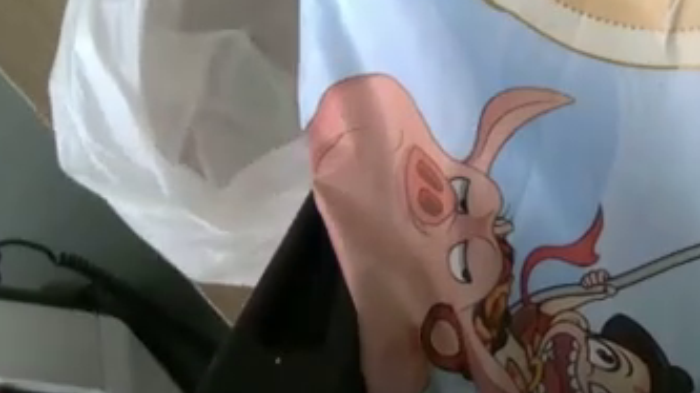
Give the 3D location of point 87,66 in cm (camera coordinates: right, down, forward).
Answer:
(-10.6, -5.5, 30.6)

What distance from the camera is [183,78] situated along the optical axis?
1.051ft

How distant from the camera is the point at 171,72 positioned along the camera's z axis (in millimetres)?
317

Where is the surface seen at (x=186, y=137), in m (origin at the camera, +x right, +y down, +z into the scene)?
(-0.072, -0.028, 0.332)

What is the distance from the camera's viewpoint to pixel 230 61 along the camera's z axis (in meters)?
0.315

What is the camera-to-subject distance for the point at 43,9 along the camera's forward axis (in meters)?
0.403

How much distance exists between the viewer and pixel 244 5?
31.2 cm

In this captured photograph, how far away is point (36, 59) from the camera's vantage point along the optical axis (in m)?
0.401

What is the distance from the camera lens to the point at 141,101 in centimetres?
31.4

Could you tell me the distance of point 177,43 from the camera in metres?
0.315

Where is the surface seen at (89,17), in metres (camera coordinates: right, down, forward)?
(-0.103, -0.073, 0.298)

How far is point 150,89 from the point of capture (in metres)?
0.314
